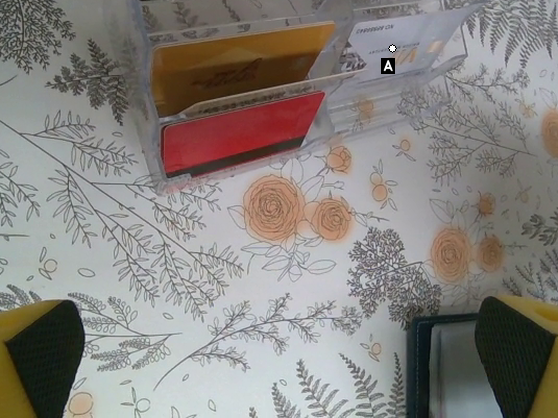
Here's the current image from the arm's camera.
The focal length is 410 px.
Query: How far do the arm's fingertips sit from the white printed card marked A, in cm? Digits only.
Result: 18.1
